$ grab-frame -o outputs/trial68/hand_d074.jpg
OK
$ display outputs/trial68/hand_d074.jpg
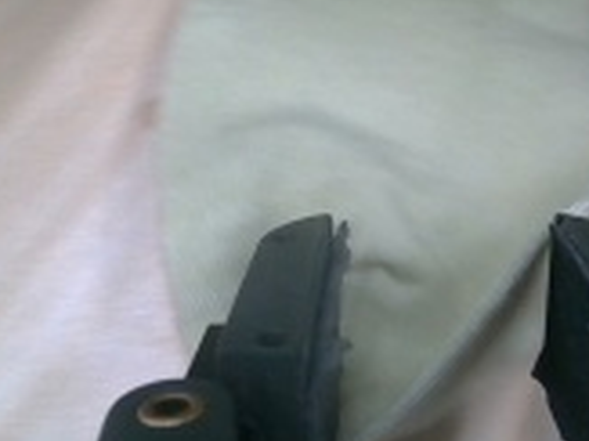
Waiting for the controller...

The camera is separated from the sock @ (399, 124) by 123 millimeters.
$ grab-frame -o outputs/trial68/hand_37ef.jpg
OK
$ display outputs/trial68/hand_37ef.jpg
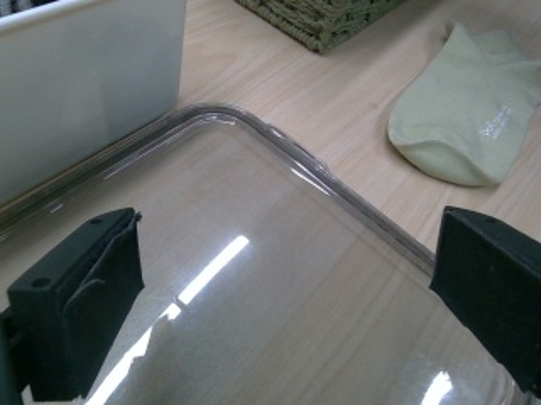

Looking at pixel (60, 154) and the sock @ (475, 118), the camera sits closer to pixel (60, 154).
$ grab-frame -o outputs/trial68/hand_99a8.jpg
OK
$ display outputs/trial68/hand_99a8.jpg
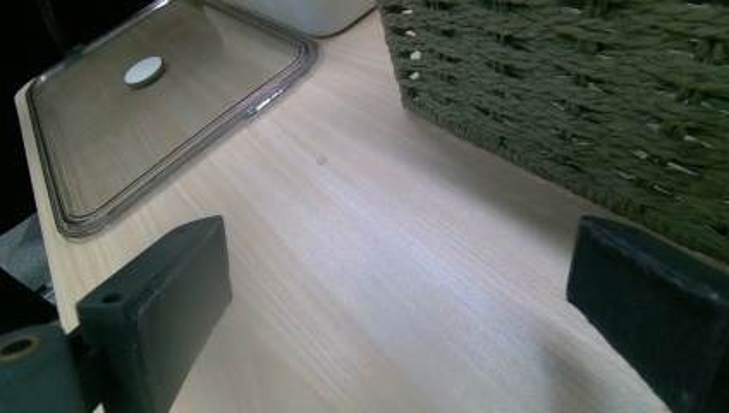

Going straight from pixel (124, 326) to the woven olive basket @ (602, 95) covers 129 millimeters.
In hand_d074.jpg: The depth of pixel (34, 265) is 124 millimeters.
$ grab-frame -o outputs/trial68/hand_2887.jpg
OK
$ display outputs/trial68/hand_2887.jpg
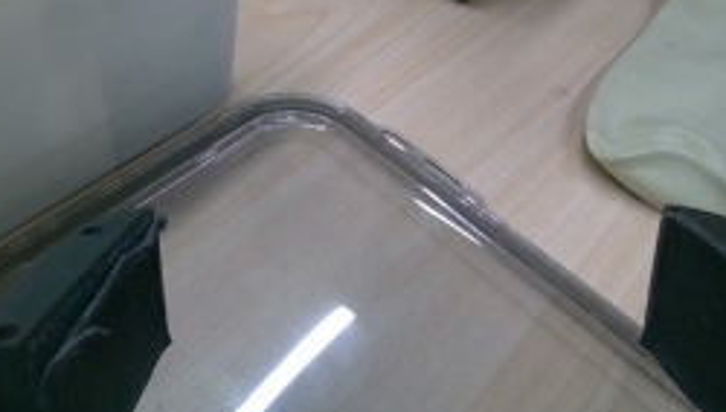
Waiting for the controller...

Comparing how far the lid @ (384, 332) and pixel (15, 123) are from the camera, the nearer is pixel (15, 123).
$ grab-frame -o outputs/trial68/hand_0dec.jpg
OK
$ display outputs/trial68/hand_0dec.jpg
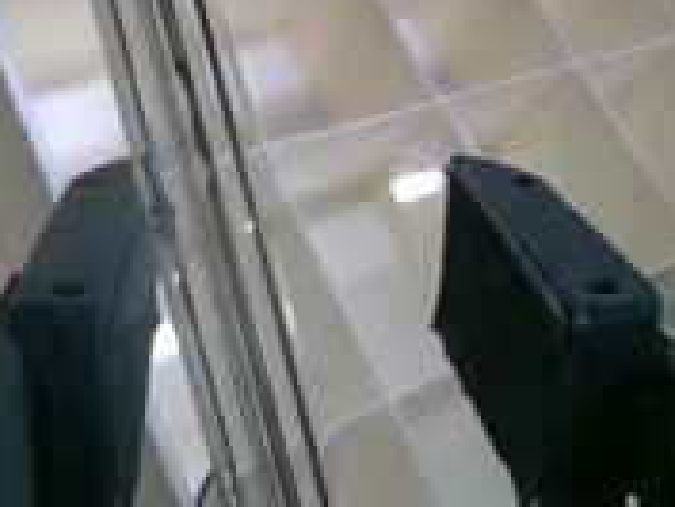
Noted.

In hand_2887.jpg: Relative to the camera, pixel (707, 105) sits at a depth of 239 millimeters.
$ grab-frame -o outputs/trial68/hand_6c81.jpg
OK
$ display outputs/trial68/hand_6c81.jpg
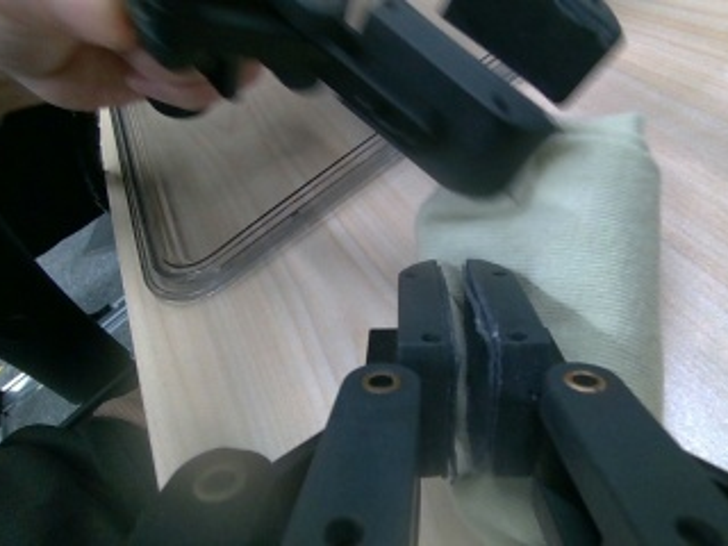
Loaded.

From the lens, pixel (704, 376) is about 97 millimeters away.
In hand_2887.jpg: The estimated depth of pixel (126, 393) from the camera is 83 millimeters.
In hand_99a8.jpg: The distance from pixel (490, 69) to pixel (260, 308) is 130 millimeters.
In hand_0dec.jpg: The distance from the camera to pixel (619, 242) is 263 millimeters.
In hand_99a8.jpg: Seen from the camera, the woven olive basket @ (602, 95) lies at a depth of 108 millimeters.
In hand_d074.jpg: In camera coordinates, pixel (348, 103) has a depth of 125 millimeters.
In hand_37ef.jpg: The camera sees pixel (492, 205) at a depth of 205 millimeters.
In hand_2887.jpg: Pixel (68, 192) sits 165 millimeters from the camera.
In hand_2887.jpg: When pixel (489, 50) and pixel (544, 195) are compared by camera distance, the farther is pixel (489, 50).
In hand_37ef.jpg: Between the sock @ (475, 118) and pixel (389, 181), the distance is 93 millimeters.
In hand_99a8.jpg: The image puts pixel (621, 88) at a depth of 103 millimeters.
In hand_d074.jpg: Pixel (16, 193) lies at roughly 130 millimeters from the camera.
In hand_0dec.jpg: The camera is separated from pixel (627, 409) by 78 millimeters.
